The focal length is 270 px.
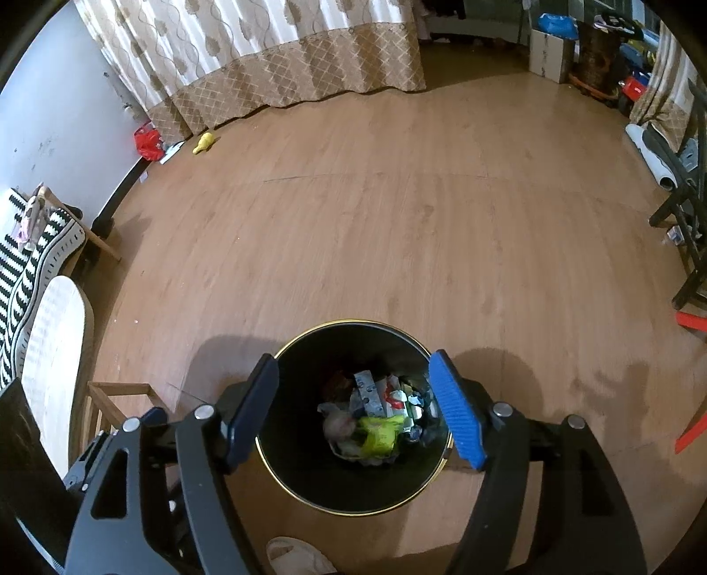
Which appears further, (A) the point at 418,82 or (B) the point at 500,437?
(A) the point at 418,82

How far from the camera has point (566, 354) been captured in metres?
0.455

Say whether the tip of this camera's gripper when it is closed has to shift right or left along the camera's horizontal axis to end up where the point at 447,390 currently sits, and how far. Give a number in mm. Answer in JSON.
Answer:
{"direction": "right", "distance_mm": 36}

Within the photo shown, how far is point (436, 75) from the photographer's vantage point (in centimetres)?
117.3

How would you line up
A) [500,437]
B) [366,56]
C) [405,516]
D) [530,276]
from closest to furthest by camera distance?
[500,437], [405,516], [530,276], [366,56]

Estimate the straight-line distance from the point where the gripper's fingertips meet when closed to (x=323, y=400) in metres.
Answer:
0.376

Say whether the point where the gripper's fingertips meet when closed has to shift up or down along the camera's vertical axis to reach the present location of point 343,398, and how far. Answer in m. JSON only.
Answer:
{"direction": "down", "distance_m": 0.160}

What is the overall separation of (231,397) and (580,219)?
913 millimetres

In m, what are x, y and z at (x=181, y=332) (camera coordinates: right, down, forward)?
(-0.520, 0.126, 0.687)

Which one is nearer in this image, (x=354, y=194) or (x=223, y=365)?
(x=223, y=365)

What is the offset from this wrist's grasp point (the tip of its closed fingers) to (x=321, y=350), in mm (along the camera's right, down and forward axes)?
(-49, 48, 247)

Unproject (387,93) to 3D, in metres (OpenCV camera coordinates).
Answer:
(0.163, -0.999, 1.114)

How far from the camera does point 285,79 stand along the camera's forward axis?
110.2 centimetres

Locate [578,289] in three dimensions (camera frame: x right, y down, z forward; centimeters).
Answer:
(55.3, -0.1, 50.8)

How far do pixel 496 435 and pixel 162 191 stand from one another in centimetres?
169.5

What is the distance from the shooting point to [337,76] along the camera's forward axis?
109.3 centimetres

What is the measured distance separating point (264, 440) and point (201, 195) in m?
1.090

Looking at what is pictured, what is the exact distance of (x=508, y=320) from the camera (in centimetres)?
52.3

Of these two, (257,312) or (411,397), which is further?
(257,312)

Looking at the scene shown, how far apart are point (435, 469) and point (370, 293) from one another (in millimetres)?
427

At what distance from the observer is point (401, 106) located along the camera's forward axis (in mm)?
1016

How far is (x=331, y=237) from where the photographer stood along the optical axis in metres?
0.719

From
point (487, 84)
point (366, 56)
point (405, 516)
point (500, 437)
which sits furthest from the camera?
point (487, 84)

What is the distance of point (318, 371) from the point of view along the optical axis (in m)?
0.417

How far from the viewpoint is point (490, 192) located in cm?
69.0

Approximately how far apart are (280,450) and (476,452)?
331mm

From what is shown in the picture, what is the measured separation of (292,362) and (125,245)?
4.490 feet
